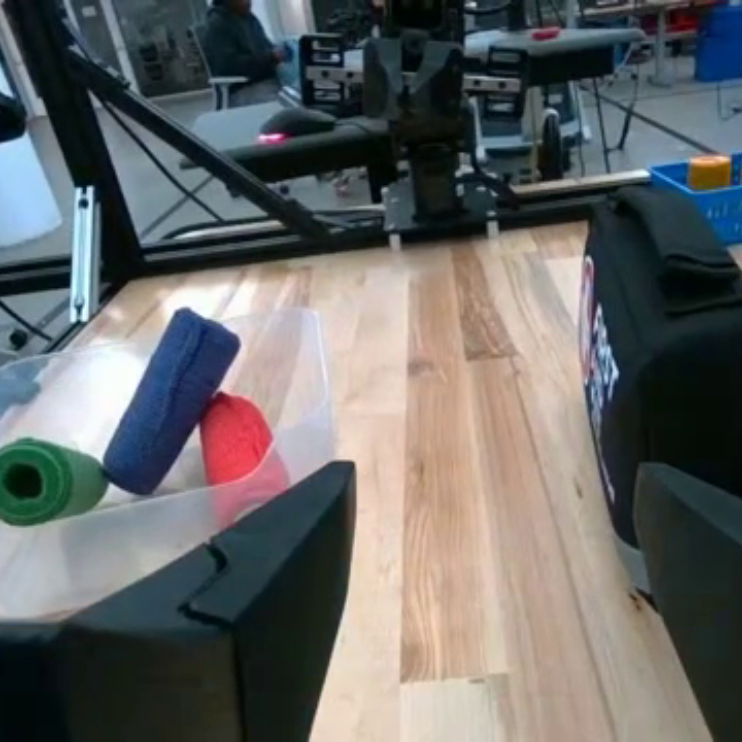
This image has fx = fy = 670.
What's the distance between the gripper's fingertips and the green roll at [42, 481] (meters)?
That's about 0.265 metres.
how far r the fingers from the red roll at [238, 452]
In meters, please.
The fingertips are 0.267 metres from the red roll at [238, 452].
With respect to the gripper, is the blue roll at [196, 349] located on the left or on the right?
left
Teleop check — nudging the hand 0.1 metres forward, would it still be short of the blue roll at [196, 349]? Write 1 for yes and 0 for no.
1
